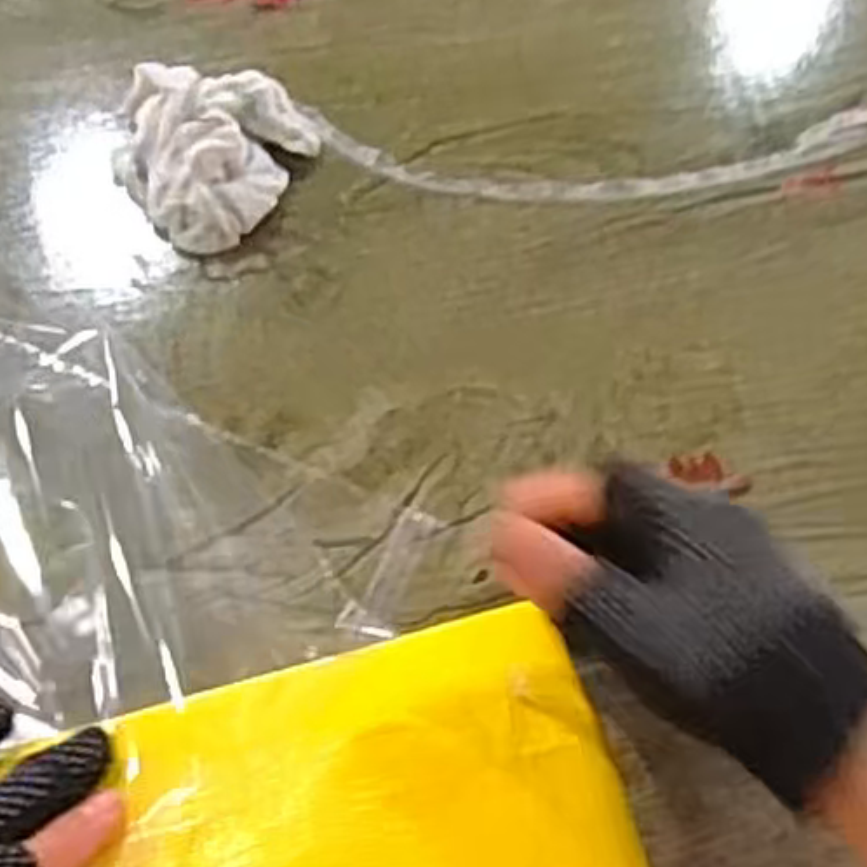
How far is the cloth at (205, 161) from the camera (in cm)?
52.1
